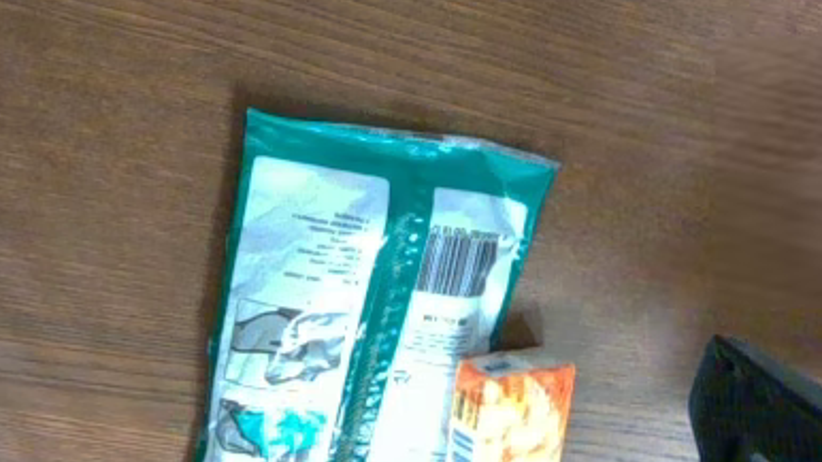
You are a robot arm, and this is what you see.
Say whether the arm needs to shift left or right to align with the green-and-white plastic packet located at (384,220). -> Right.
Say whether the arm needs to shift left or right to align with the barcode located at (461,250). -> Right.
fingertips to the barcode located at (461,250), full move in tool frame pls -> Right: 7 cm, down: 10 cm and forward: 19 cm.
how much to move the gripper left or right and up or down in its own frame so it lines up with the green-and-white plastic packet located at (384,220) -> Right: 3 cm and down: 9 cm.
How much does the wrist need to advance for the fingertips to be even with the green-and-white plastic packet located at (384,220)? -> 18 cm.
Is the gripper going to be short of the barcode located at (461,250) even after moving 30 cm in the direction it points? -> No.
